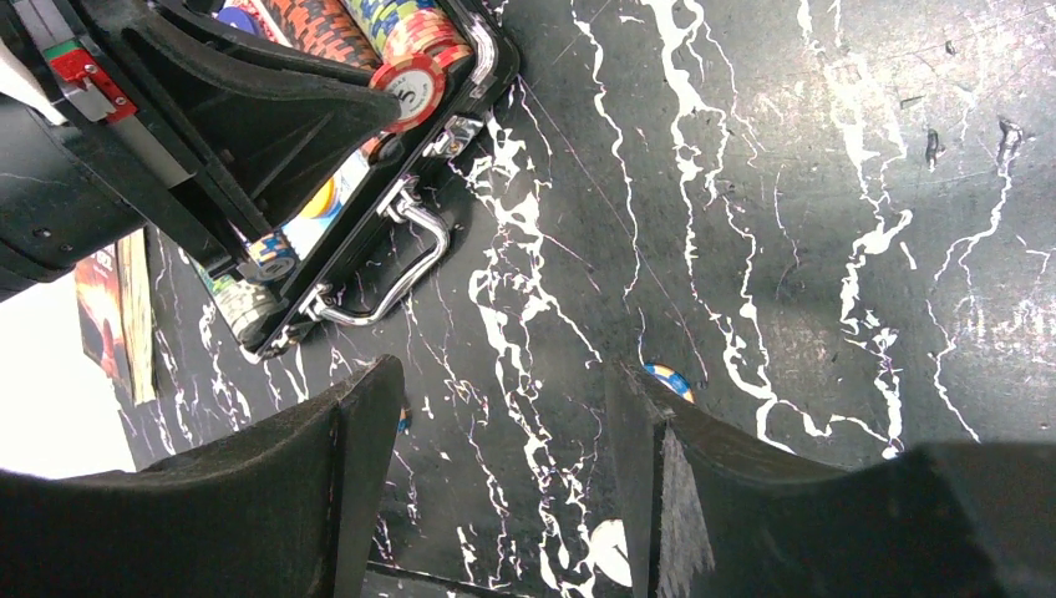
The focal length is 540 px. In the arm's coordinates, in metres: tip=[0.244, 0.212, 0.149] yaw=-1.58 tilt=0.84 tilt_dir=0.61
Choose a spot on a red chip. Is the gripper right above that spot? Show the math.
Red chip: pixel (409, 77)
Where the gripper would land: (662, 289)
Gap right in the image ≈ -0.096 m
Gap up in the image ≈ 0.095 m
Image right, in the arm's axes = (cos(yaw), sin(yaw)) = (cos(-1.58), sin(-1.58)) = (-0.009, -1.000)
Image up, in the arm's axes = (-sin(yaw), cos(yaw)) = (1.000, -0.009)
Move = gap right × image right + gap up × image up = -0.096 × (-0.009, -1.000) + 0.095 × (1.000, -0.009) = (0.096, 0.095) m
New position = tip + move = (0.244, 0.212) + (0.096, 0.095) = (0.340, 0.307) m
Length of the move = √(0.096² + 0.095²) = 0.135 m
Lined up (within 0.02 m)? 0.135 ≥ 0.02, so no
